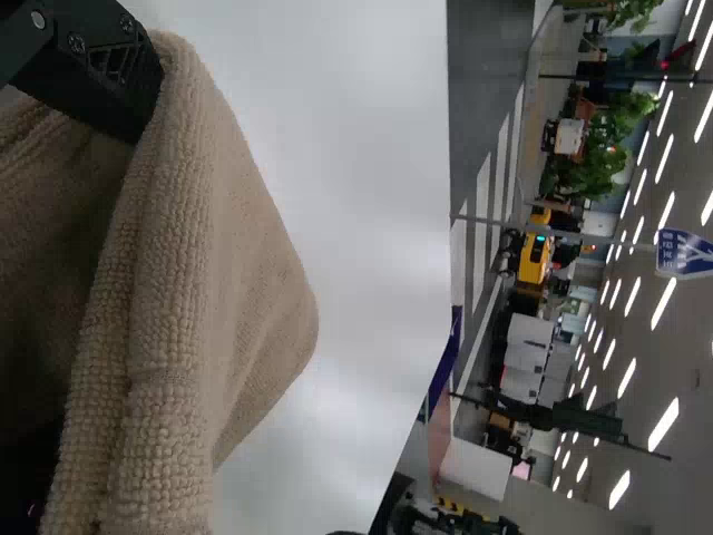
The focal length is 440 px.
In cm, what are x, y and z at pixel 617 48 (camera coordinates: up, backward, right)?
(405.5, -816.9, 494.3)

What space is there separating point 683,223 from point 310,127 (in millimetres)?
7682

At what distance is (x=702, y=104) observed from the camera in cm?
654.9

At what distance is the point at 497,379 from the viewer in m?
8.614

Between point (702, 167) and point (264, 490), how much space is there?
25.173ft

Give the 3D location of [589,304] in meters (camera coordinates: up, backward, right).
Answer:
(-0.859, -8.973, 4.830)

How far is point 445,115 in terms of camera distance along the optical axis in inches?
20.59

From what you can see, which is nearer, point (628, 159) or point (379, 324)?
point (379, 324)

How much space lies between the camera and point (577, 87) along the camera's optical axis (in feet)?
29.395

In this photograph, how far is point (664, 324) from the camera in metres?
6.036

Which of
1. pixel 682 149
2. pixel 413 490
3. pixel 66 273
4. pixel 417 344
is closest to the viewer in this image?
pixel 66 273

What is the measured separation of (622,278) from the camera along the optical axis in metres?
8.161

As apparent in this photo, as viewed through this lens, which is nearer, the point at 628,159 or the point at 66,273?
the point at 66,273

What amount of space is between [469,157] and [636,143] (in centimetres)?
730.8

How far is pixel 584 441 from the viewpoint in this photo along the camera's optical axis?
8453 mm

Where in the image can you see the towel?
(240, 290)

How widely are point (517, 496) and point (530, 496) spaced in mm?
170

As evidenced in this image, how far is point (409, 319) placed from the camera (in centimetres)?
56.6
